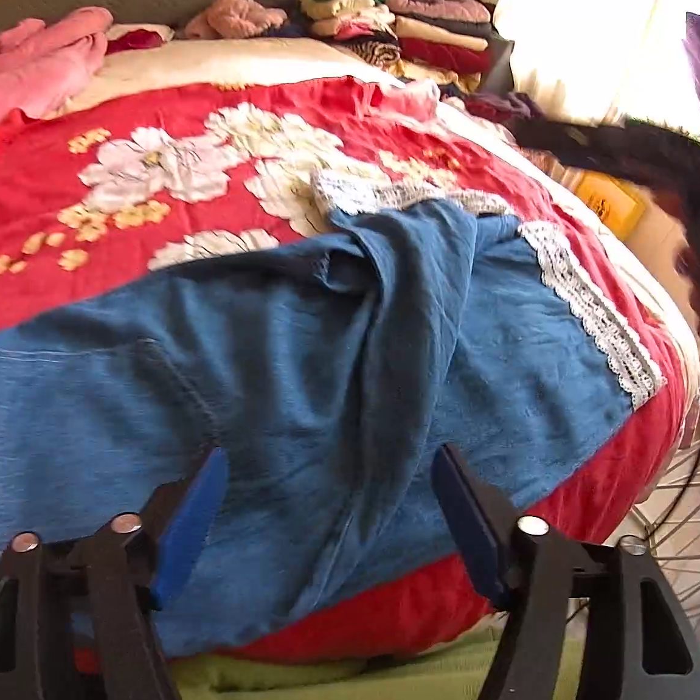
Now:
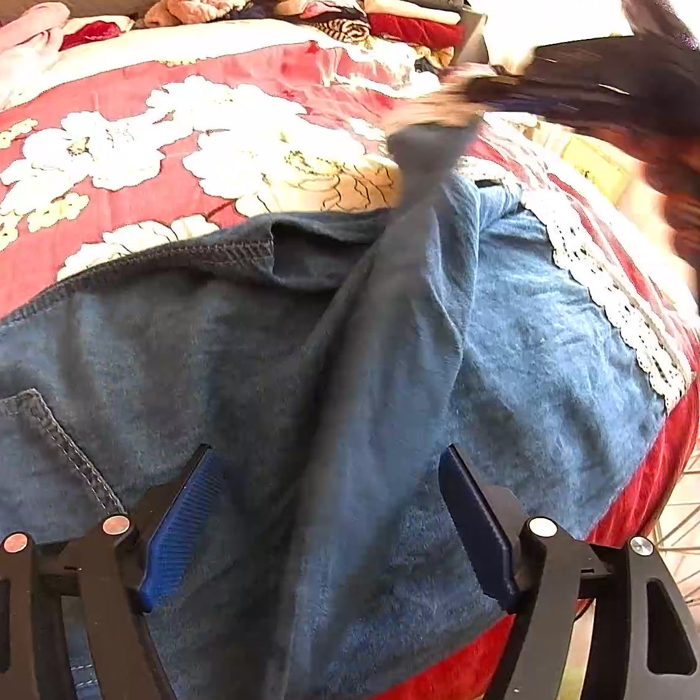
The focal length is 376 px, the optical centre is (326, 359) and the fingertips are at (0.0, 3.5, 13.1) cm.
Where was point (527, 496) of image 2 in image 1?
[498, 446]
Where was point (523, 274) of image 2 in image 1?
[511, 289]
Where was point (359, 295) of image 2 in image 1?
[381, 297]
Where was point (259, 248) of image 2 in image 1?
[318, 263]
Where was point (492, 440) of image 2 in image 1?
[472, 403]
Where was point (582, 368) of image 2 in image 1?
[552, 361]
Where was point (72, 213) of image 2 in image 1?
[156, 217]
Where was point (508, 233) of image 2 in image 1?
[502, 256]
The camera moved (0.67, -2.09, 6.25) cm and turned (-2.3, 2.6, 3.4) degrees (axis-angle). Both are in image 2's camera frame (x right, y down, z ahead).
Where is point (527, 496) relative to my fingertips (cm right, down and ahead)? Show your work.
Match in image 1: (498, 446)
Lens distortion: too large to triangulate
Depth ~ 12.7 cm
Right of the camera ~ 8.0 cm
Down from the camera ~ 5.5 cm
Offset = (right, down, depth) - fingertips = (8.0, 5.5, 12.7) - (0.0, 3.5, 13.1) = (8.0, 2.0, -0.4) cm
Between the fingers? no
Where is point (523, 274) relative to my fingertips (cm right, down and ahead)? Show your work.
Match in image 1: (511, 289)
Lens distortion: noticeable, but triangulation still works here
With the camera's turn undone = (511, 289) rotated by (2.3, -2.6, -3.4) degrees = (487, 265)
Disparity in x = 487 - 523 = -36 px
Pixels from centre = 487 - 326 = 161 px
Depth = (focal length * move right - pixels from centre * move ahead) / disparity = (376 * 0.67 - 161 * 6.25) / (-36) = (251.92 - 1006.25) / (-36) = -754.33 / (-36) = 21.0 cm
Right of the camera ~ 12.4 cm
Down from the camera ~ -5.4 cm
Offset = (right, down, depth) - fingertips = (12.4, -5.4, 21.0) - (0.0, 3.5, 13.1) = (12.4, -8.9, 7.9) cm
Between the fingers? no
